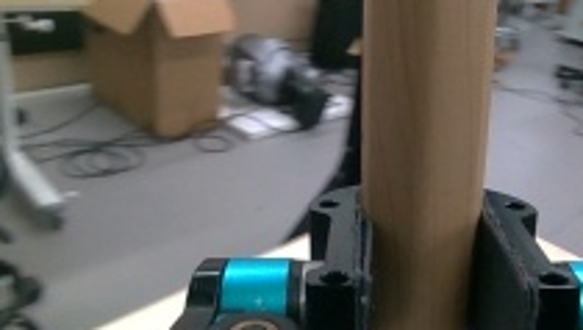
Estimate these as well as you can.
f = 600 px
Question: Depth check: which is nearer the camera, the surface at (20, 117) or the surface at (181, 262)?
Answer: surface at (181, 262)

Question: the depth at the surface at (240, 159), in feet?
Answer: 7.5

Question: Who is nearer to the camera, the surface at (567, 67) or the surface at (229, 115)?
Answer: surface at (229, 115)

